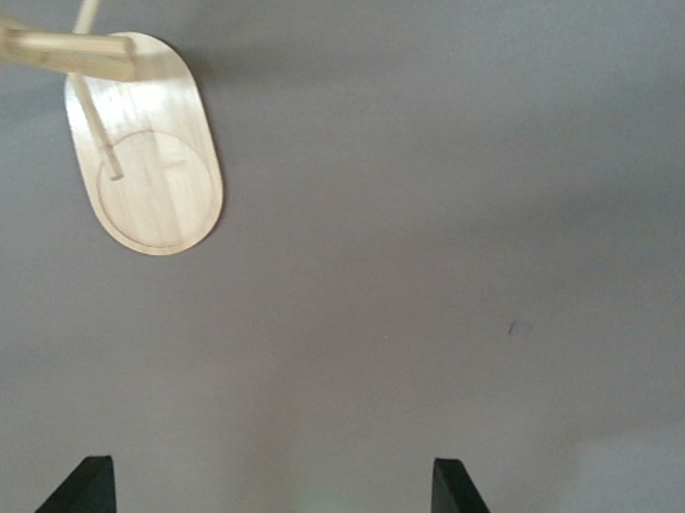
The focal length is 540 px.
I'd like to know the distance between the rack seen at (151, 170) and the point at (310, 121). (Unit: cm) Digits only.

16.9

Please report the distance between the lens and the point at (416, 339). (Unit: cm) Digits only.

62.6

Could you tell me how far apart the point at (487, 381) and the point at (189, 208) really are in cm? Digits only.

39.8

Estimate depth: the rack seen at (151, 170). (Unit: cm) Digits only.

54.5

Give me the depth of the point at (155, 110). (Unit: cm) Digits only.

53.0

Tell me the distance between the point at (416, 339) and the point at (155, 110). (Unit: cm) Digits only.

37.3

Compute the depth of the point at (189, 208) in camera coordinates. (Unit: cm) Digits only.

55.8

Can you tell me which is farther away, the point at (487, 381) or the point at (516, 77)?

point at (487, 381)

